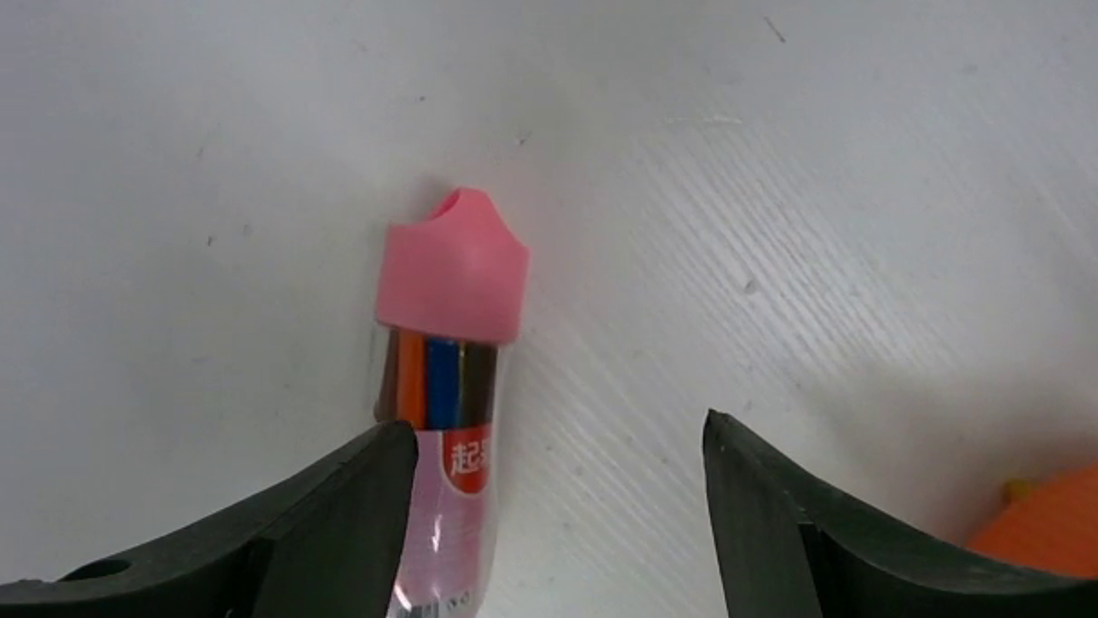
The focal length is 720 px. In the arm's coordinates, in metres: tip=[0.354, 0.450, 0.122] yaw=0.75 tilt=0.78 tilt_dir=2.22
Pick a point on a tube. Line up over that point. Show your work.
Tube: pixel (441, 461)
Going straight down, the gripper lands at: (543, 372)
Gap right in the picture ≈ -0.030 m
Gap up in the picture ≈ -0.018 m
Picture right, in the arm's axes = (cos(yaw), sin(yaw)) = (cos(0.75), sin(0.75)) = (0.732, 0.682)
Picture up, in the arm's axes = (-sin(yaw), cos(yaw)) = (-0.682, 0.732)
Move = gap right × picture right + gap up × picture up = -0.030 × (0.732, 0.682) + (-0.018) × (-0.682, 0.732) = (-0.010, -0.034) m
Target = tip + move = (0.354, 0.450) + (-0.010, -0.034) = (0.344, 0.416) m
Length of the move = √((-0.010)² + (-0.034)²) = 0.035 m
Lined up before moving (within 0.02 m)? 0.035 ≥ 0.02, so no
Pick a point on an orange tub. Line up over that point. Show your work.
Orange tub: pixel (1088, 519)
Going straight down, the gripper lands at: (543, 372)
Gap right in the picture ≈ 0.161 m
Gap up in the picture ≈ -0.043 m
Picture right, in the arm's axes = (cos(yaw), sin(yaw)) = (cos(0.75), sin(0.75)) = (0.732, 0.682)
Picture up, in the arm's axes = (-sin(yaw), cos(yaw)) = (-0.682, 0.732)
Move = gap right × picture right + gap up × picture up = 0.161 × (0.732, 0.682) + (-0.043) × (-0.682, 0.732) = (0.147, 0.078) m
Target = tip + move = (0.354, 0.450) + (0.147, 0.078) = (0.501, 0.528) m
Length of the move = √(0.147² + 0.078²) = 0.166 m
Lined up before moving (within 0.02 m)? 0.166 ≥ 0.02, so no
